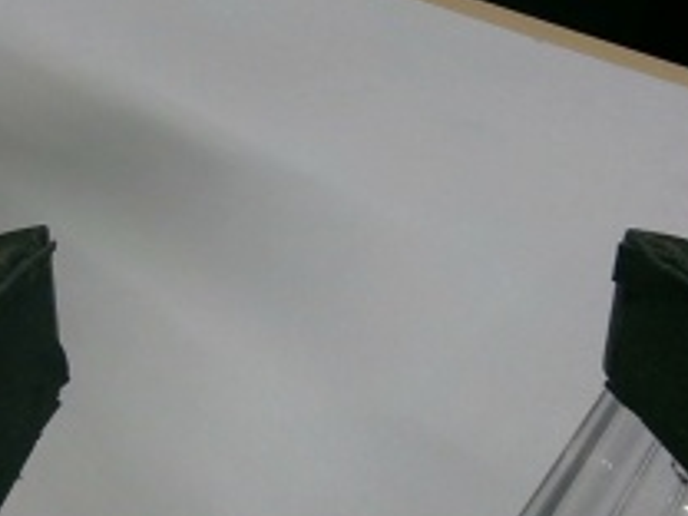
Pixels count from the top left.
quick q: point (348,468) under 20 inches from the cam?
Yes.
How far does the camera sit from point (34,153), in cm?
28.6 centimetres.
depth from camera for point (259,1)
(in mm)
457 millimetres.
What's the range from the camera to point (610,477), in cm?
20.0 centimetres.
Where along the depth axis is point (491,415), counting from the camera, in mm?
211 millimetres.
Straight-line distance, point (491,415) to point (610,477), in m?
0.033 metres.
